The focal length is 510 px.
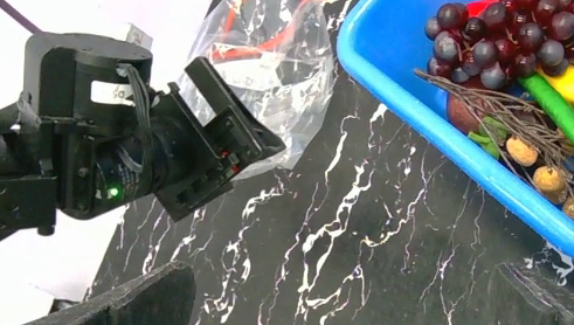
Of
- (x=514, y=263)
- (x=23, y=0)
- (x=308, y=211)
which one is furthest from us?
(x=23, y=0)

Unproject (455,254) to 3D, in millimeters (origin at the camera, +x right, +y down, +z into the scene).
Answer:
(149, 81, 429)

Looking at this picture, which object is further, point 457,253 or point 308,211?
point 308,211

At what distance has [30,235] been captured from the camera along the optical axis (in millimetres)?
753

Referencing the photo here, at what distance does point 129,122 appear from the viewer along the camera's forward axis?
1.182 ft

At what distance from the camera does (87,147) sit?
1.145 ft

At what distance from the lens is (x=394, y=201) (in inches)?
19.33

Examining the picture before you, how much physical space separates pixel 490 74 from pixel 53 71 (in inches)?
11.73

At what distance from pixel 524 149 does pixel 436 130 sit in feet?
0.206

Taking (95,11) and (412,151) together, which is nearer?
(412,151)

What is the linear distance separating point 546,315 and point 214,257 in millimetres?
548

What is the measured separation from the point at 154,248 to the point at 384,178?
345 millimetres

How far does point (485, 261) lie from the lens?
1.341 feet

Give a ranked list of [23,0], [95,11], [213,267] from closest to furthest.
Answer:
[213,267], [23,0], [95,11]

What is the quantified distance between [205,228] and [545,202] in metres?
0.452

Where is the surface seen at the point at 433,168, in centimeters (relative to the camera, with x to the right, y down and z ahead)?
(14.1, 0.6, 47.7)

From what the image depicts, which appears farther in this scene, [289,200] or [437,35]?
[289,200]

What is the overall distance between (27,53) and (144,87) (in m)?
0.066

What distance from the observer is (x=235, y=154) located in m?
0.446

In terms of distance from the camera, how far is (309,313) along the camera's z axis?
1.650ft

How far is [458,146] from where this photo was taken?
32.6 cm

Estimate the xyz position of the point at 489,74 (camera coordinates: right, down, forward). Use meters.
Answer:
(0.158, -0.069, 0.384)

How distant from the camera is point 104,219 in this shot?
0.780 metres
